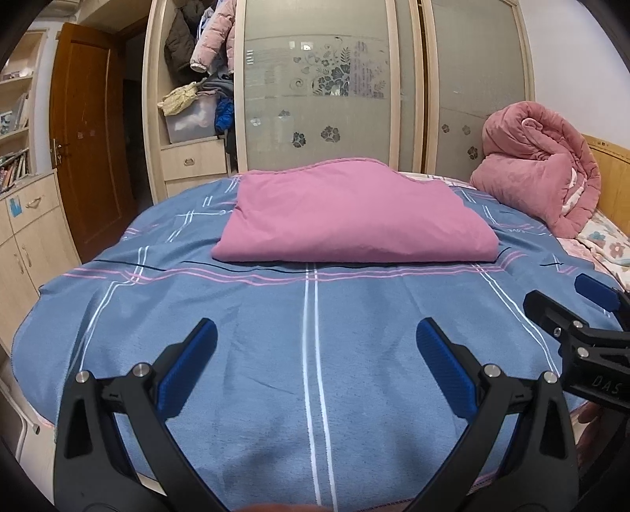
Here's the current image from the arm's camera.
**Question:** What is the direct line distance between the surface at (383, 354) and the surface at (213, 245)? Answer in centimeters. Digits only.
**Answer:** 32.9

**Question:** Determine the distance from the surface at (201, 217) to the surface at (187, 314). Answer in centimeters. Digits only.
**Answer:** 35.7

**Question:** distance the surface at (456, 361) and the surface at (464, 131)
Answer in centimeters. Digits only.
**Answer:** 142.8

**Question:** What's the depth of the surface at (383, 354) in this frame? Answer in centimeters. Digits only.
**Answer:** 22.6

